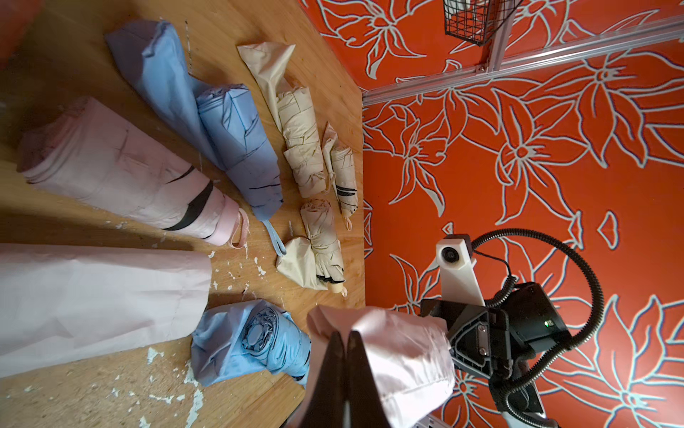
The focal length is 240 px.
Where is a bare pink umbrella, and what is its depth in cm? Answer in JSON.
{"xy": [122, 174], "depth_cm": 17.5}
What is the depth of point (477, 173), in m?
0.72
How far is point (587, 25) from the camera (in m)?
0.57
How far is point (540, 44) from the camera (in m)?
0.63
